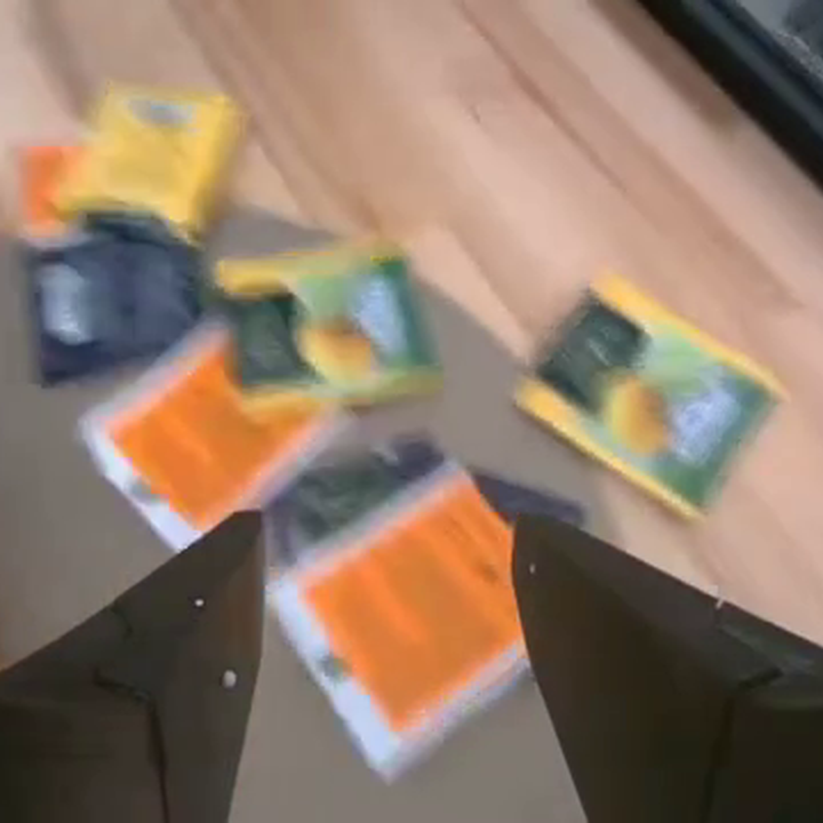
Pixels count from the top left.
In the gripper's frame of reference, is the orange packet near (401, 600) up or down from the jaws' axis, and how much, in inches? 3.3in down.
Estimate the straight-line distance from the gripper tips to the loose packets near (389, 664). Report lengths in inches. 5.3in.
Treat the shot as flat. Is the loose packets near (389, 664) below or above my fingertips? Below.
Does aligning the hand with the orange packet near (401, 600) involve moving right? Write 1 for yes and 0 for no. 1
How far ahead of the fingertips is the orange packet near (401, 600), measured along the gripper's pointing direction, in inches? 4.2in.
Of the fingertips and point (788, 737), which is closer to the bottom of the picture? Point (788, 737).
